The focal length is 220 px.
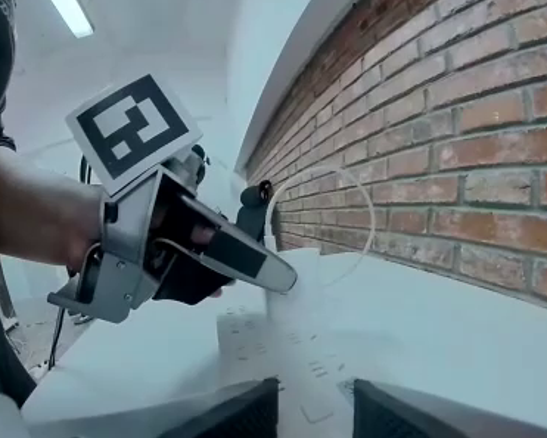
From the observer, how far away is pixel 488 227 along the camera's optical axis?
245 mm

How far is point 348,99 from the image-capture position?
61.3cm

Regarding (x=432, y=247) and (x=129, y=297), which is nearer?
(x=129, y=297)

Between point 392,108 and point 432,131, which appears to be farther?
point 392,108

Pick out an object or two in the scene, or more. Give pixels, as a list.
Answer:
- power strip [298,391]

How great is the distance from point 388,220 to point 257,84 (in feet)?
3.262

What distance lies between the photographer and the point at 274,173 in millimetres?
1472

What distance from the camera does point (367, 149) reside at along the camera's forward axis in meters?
0.544

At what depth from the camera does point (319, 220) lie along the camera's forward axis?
34.21 inches

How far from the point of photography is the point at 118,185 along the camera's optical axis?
0.118 meters

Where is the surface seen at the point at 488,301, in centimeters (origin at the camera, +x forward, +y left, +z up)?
(20.2, -29.0, -9.6)

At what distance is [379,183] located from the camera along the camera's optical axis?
19.93 inches

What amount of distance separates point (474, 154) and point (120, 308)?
1.539ft

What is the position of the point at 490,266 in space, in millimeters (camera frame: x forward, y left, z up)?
(236, -324, -53)

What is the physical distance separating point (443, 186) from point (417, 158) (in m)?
0.083

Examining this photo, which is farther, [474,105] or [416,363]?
[474,105]

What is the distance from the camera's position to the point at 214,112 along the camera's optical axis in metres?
2.773

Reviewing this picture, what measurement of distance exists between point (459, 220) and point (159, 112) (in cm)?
41.3
